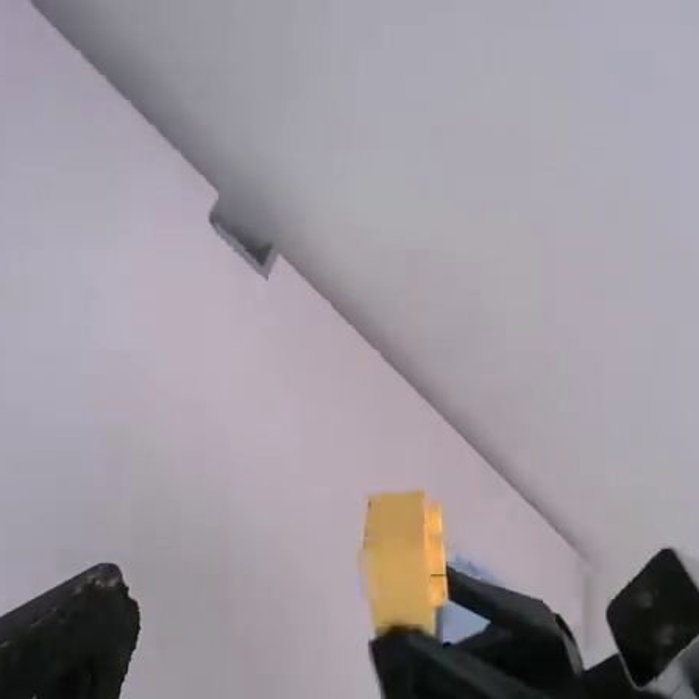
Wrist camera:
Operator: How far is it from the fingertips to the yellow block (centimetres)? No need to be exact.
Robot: 9 cm
